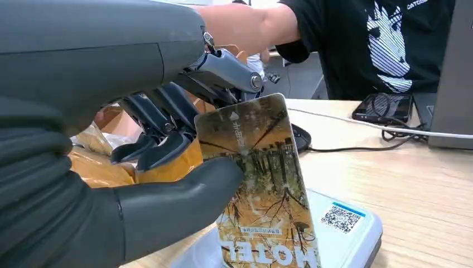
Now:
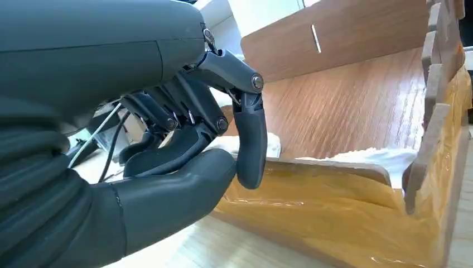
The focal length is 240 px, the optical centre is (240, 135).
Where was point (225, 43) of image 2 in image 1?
hidden
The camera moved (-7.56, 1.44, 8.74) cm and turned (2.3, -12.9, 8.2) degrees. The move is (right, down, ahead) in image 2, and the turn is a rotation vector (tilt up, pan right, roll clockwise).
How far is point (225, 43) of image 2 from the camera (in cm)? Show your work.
In image 1: hidden, so can't triangulate
Depth ≈ 68.2 cm
